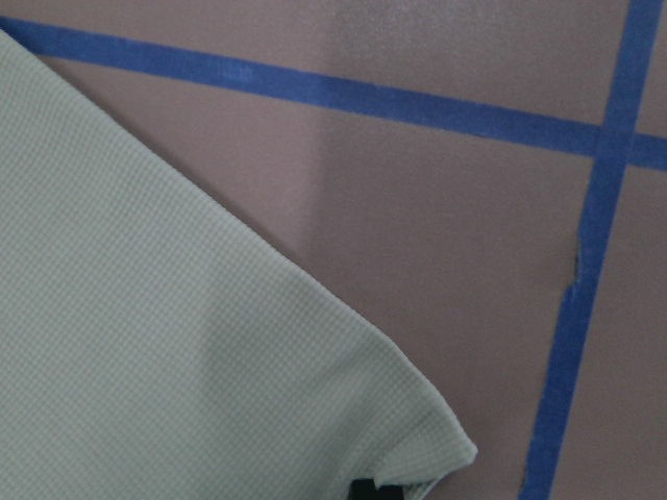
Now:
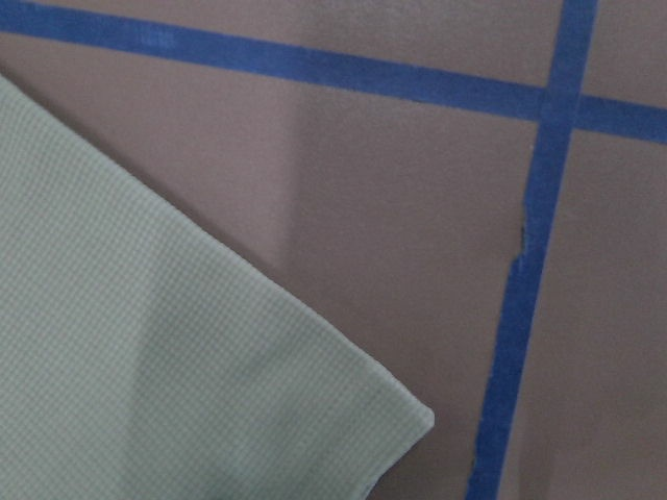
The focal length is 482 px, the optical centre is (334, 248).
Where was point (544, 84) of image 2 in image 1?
[600, 123]
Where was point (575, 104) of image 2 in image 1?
[629, 142]
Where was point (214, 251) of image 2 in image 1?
[283, 271]
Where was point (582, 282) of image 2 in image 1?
[632, 310]
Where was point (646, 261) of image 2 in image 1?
out of view
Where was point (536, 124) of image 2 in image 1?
[591, 160]
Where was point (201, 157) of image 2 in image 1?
[274, 183]
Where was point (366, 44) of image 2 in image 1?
[431, 81]
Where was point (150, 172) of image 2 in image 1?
[227, 196]
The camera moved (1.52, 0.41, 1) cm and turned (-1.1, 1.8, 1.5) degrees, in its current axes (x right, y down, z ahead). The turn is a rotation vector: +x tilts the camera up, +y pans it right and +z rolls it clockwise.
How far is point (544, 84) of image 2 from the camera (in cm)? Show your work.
Same point in image 1: (600, 123)
Lens distortion: small
Corrected for the turn = (600, 123) rotated by (1.1, -1.8, -1.5) degrees = (578, 109)
Shift in x = 578 − 544 = 34 px
Pixels from centre = 578 − 334 = 244 px
Depth = (focal length × move right − pixels from centre × move ahead) ÷ shift = (482 × 1.52 − 244 × 1) ÷ 34 = (732.64 − 244) ÷ 34 = 488.64 ÷ 34 = 14.4 cm
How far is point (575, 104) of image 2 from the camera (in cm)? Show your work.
Same point in image 1: (629, 142)
Lens distortion: small
Corrected for the turn = (629, 142) rotated by (1.1, -1.8, -1.5) degrees = (607, 127)
Shift in x = 607 − 575 = 32 px
Pixels from centre = 607 − 334 = 273 px
Depth = (focal length × move right − pixels from centre × move ahead) ÷ shift = (482 × 1.52 − 273 × 1) ÷ 32 = (732.64 − 273) ÷ 32 = 459.64 ÷ 32 = 14.4 cm
